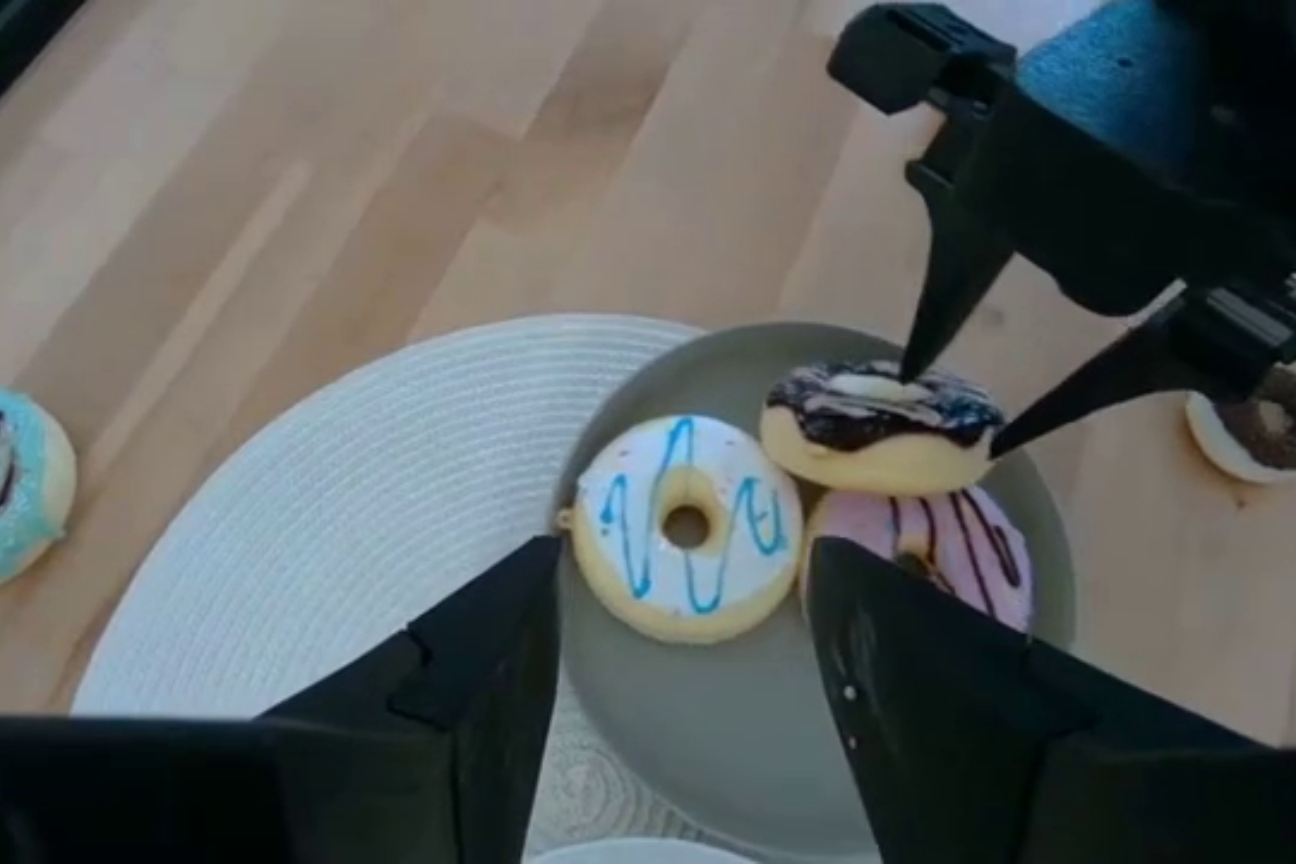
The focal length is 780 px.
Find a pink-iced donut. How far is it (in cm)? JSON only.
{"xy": [951, 529], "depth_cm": 28.4}
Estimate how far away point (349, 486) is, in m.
0.312
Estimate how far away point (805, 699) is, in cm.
28.5
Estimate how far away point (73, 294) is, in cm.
33.8
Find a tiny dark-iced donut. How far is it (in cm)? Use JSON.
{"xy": [865, 433], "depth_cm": 26.0}
